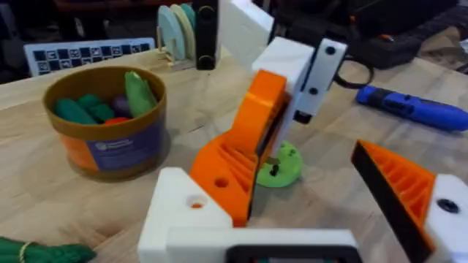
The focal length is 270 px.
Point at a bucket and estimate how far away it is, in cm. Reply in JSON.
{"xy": [112, 150], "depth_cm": 30.1}
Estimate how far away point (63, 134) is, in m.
0.293
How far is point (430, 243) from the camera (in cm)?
10.5
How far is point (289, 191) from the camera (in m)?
0.357
